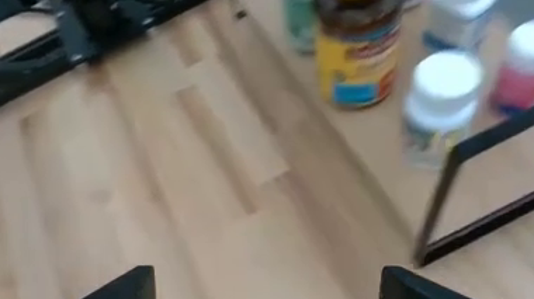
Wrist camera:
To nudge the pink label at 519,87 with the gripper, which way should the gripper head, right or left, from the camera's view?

right

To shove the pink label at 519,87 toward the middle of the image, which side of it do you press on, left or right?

right

